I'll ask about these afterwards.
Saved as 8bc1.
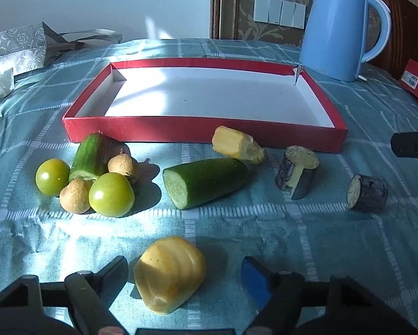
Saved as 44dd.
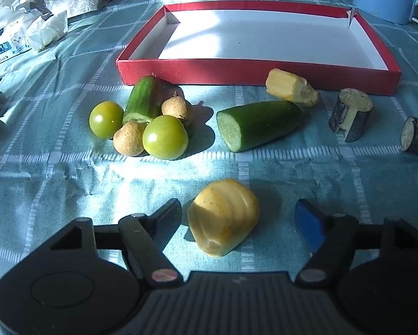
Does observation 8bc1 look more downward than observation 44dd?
no
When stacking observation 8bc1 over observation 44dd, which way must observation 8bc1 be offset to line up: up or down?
up
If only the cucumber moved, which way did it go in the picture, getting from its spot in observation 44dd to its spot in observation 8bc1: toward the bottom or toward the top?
toward the bottom
